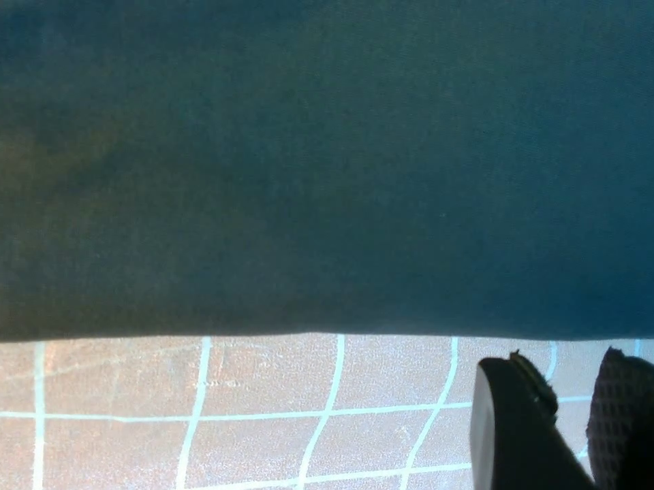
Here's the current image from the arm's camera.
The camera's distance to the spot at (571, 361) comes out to 277 millimeters.
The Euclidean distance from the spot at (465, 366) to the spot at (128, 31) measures 179 millimeters.
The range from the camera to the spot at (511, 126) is 212 millimeters.
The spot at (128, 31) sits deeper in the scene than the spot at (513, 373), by 64 millimeters.
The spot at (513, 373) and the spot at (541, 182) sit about 134 millimeters from each other.
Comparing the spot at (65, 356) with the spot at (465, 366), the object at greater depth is the spot at (465, 366).
